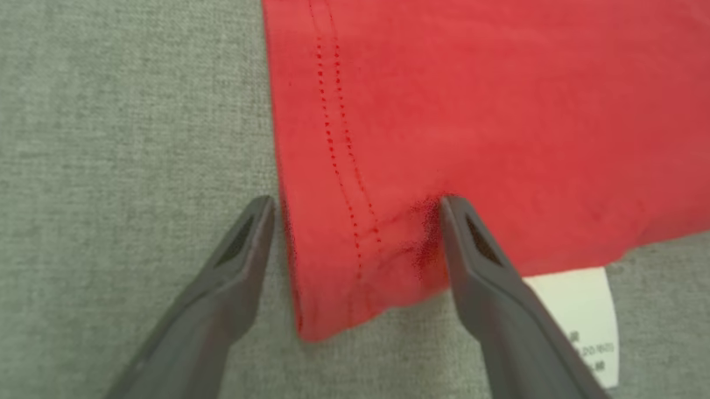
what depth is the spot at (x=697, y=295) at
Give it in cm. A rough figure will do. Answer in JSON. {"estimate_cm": 12}
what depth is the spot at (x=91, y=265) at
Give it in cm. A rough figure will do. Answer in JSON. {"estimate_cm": 9}
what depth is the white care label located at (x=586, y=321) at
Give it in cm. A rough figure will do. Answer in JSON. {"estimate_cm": 11}
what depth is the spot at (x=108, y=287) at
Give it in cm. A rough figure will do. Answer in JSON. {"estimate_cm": 9}
